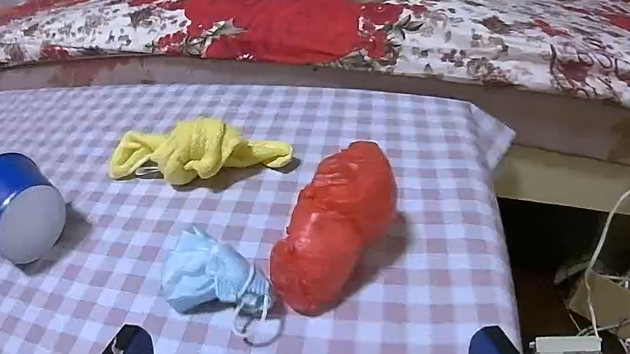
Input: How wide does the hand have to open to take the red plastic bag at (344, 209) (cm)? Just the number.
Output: 4.8
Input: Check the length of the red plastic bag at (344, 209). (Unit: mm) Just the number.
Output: 102
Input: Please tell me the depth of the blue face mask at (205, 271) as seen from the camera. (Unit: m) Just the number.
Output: 0.237
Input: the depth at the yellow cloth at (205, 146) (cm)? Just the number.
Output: 32.4
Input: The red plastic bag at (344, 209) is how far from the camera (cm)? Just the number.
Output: 23.3
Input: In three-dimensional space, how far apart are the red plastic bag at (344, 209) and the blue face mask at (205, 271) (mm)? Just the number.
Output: 89
